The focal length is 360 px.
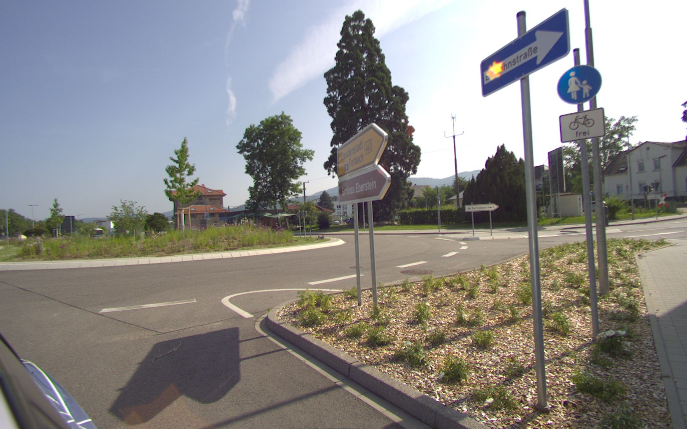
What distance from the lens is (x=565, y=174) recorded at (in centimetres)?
3191

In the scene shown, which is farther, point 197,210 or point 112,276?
point 197,210

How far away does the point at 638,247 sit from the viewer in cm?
1240

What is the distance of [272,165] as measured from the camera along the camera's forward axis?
50.1 m

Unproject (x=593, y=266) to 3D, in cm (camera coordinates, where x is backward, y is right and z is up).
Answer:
(-910, 651, -131)

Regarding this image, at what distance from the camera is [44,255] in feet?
54.7

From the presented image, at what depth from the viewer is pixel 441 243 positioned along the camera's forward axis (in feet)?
65.6

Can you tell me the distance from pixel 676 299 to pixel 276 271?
27.5 ft

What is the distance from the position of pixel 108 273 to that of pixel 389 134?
9878mm

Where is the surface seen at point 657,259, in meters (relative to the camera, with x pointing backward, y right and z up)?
(-10.30, 9.22, -1.30)

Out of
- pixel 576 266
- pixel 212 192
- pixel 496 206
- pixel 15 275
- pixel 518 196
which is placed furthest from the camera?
pixel 212 192

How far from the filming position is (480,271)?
26.7 feet

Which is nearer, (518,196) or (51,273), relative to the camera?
(51,273)

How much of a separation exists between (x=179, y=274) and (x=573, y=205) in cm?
3820

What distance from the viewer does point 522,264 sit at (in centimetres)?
925

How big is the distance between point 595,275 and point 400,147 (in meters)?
37.8

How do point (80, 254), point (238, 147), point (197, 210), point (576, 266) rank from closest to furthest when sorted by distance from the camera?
1. point (576, 266)
2. point (80, 254)
3. point (238, 147)
4. point (197, 210)

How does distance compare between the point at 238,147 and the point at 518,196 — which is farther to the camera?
the point at 238,147

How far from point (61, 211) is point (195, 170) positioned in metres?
46.8

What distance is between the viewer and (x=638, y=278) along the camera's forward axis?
733cm

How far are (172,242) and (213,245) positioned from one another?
1847 millimetres

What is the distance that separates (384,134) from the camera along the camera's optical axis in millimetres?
4160

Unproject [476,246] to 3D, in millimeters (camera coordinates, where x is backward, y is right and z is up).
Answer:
(-16350, 6339, -1484)
